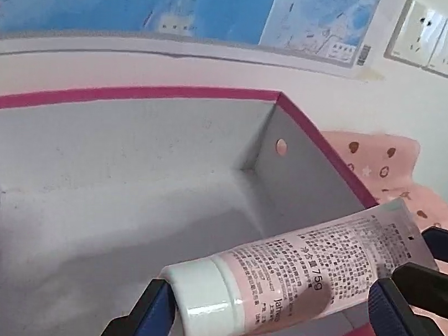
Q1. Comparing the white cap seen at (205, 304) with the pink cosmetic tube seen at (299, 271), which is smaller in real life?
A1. the white cap

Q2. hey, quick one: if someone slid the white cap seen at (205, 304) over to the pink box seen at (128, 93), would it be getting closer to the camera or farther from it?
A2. farther

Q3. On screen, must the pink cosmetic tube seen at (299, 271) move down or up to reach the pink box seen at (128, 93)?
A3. up

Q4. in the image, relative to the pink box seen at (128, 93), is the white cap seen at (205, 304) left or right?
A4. right

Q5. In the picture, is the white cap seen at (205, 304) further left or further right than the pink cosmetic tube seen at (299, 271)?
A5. left

